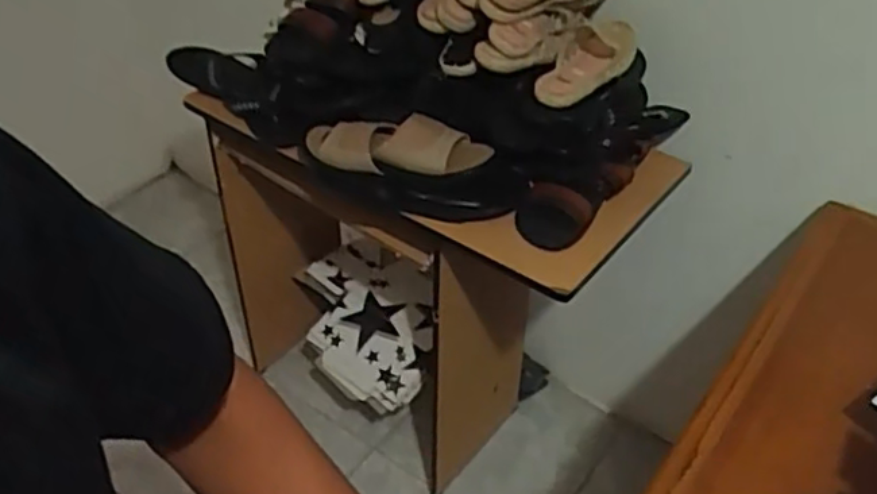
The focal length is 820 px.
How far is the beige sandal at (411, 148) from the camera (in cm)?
122.4
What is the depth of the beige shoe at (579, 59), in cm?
113.9
